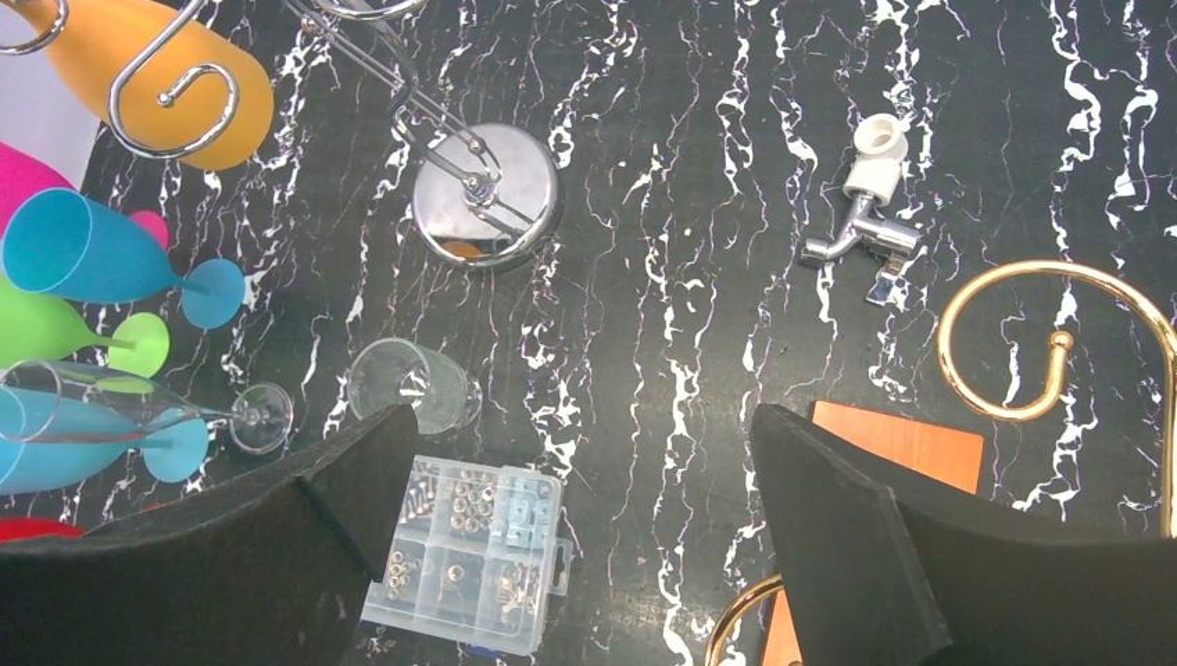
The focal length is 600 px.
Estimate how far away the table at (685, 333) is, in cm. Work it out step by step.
True size: about 86.0 cm
Endpoints: (176, 333), (1140, 333)
Size in pixels = 1140 - 176 = 964 px
Depth = focal length * true size / size in pixels = 600 * 86.0 / 964 = 53.5 cm
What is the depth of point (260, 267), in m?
0.61
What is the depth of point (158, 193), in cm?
65.9
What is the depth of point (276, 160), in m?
0.64
